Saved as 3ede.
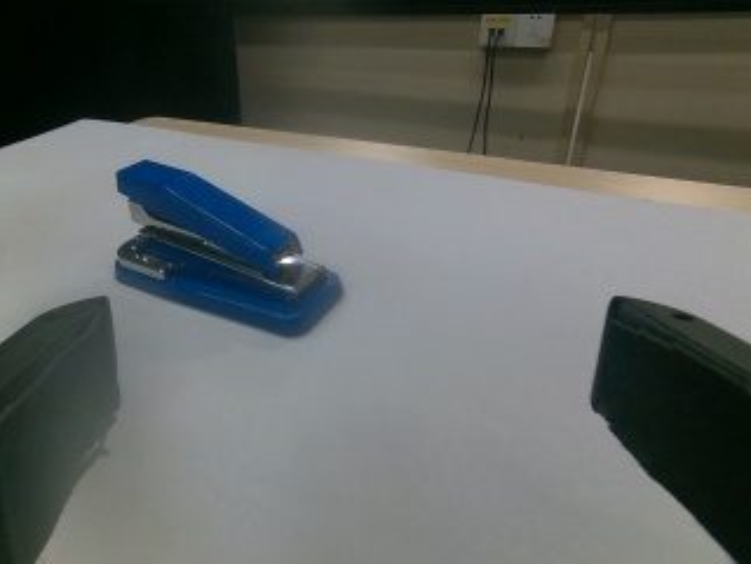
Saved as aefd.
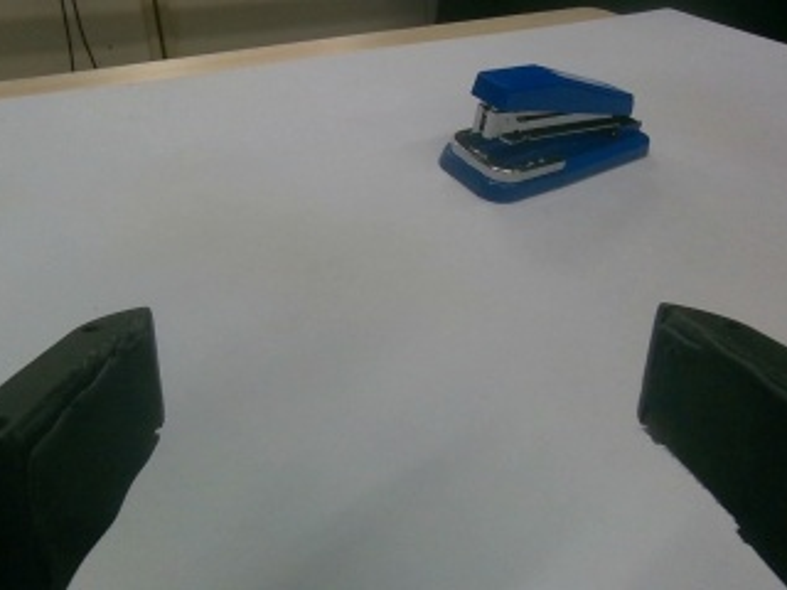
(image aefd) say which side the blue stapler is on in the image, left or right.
right
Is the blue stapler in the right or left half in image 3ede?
left
